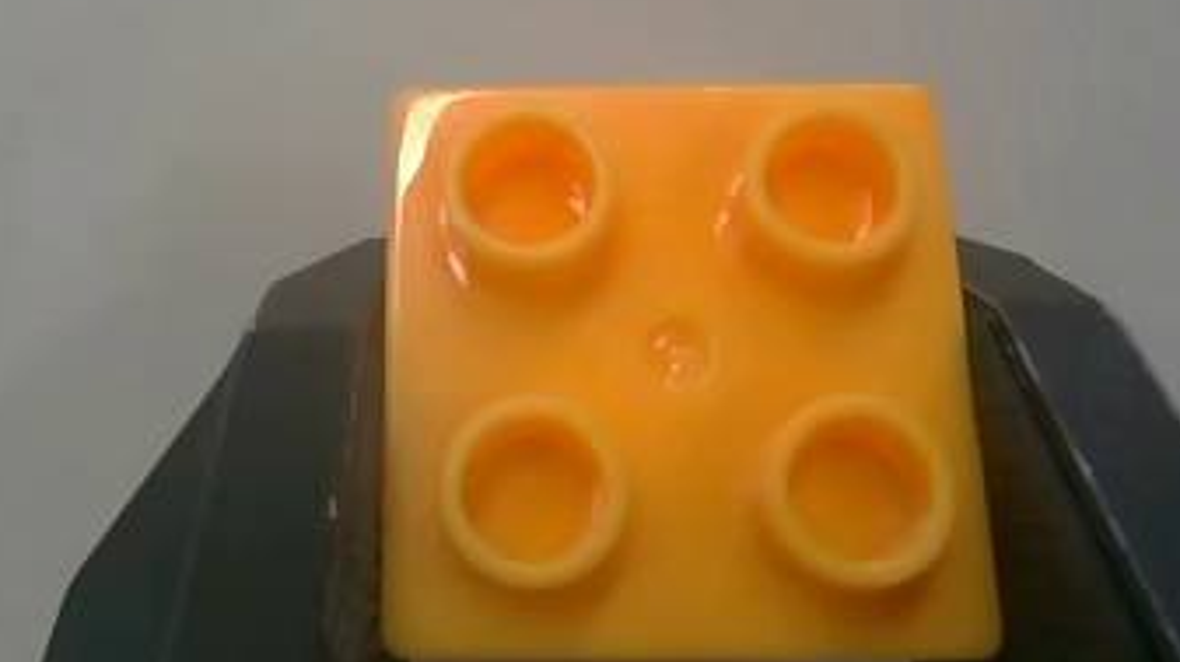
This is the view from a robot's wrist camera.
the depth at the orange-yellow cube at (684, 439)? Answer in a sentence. The camera sees the orange-yellow cube at (684, 439) at a depth of 0.076 m.
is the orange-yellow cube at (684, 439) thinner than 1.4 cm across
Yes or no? No.
